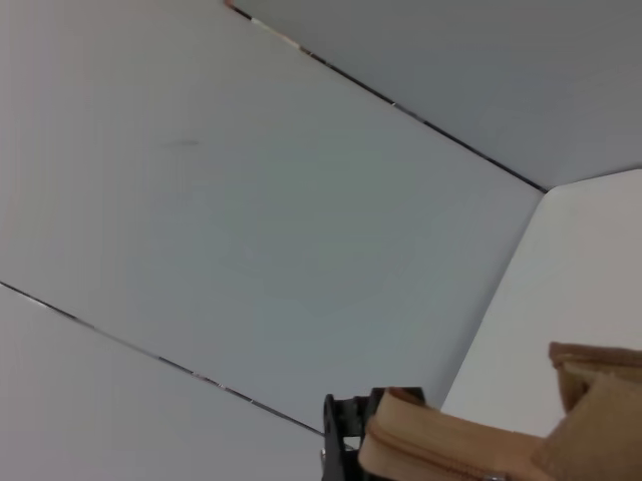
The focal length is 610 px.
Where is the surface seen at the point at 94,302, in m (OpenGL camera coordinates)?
(-0.265, -0.068, -0.695)

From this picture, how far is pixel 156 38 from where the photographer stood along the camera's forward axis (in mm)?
711

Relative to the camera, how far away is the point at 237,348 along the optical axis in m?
0.725

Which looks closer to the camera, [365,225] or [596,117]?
[596,117]

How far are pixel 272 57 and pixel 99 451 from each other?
19.67 inches

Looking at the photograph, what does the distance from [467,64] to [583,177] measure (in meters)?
0.214

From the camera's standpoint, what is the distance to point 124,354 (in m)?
0.700

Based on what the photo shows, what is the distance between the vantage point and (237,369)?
725mm

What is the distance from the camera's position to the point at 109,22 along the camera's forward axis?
2.303ft

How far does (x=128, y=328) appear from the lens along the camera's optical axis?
2.301 ft

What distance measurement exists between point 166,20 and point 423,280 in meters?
0.440

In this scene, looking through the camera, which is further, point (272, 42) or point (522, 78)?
point (272, 42)

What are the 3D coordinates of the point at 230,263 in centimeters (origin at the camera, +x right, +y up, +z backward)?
(-11.7, -2.5, -72.4)

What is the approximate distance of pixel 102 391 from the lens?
69.5cm

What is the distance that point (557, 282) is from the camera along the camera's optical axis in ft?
2.165

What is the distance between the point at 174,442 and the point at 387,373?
26.7 cm
